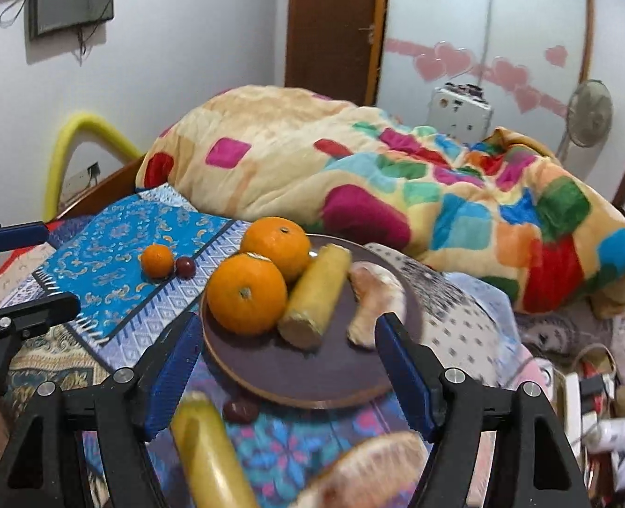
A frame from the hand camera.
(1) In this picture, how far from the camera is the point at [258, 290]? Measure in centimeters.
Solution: 20.5 cm, roughly.
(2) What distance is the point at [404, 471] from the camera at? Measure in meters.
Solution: Maybe 0.146 m.
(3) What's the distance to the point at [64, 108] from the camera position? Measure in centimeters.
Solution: It's about 75.3 cm away.
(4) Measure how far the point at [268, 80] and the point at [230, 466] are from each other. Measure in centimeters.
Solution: It comes to 285.5 cm.
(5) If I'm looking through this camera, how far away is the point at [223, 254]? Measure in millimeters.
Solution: The depth is 312 mm.
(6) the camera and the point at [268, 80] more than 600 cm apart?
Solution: No.
